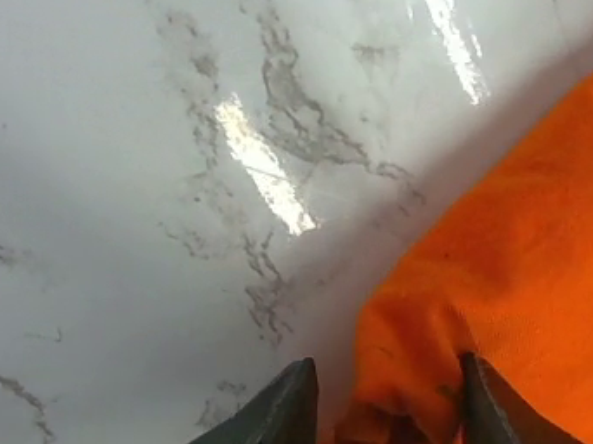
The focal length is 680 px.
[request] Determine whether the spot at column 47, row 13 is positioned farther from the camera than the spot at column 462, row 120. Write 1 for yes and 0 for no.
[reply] 0
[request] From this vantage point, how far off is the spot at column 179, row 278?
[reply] Approximately 5.4 in.
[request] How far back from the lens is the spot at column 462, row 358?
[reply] I'd estimate 5.5 in.
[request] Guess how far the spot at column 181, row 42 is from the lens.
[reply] Looks like 5.1 in.
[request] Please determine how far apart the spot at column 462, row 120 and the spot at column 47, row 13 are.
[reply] It's about 3.4 in.
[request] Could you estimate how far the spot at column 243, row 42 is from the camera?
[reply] I'd say 5.3 in.
